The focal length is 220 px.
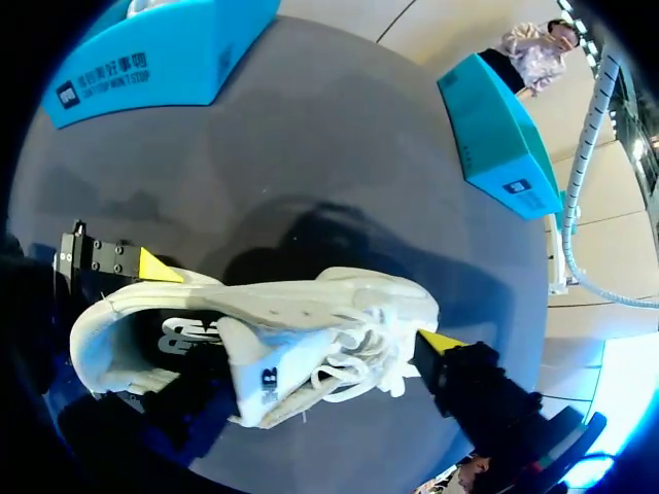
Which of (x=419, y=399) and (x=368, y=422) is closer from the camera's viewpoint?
(x=368, y=422)

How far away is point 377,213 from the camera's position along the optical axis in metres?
0.242

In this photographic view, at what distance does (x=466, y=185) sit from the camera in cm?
33.6

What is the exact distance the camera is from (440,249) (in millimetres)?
281

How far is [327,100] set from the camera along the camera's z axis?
0.235 metres

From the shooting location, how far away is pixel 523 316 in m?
0.415

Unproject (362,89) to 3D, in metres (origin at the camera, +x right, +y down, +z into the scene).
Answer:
(0.029, -0.254, 0.265)

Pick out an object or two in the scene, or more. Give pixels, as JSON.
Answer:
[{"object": "raised tongue", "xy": [263, 376]}]

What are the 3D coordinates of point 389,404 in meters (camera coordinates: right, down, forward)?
(0.058, 0.192, 0.221)

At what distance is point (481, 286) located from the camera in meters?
0.321

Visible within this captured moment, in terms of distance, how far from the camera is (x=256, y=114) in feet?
0.638

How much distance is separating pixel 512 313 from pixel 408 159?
41.8cm

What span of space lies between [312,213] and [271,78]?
0.662ft

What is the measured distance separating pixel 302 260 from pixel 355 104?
230mm

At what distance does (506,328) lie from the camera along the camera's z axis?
0.361 m

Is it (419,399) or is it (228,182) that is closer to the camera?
(228,182)

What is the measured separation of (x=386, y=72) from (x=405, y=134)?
6.46 inches

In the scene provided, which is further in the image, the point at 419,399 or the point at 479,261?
the point at 479,261
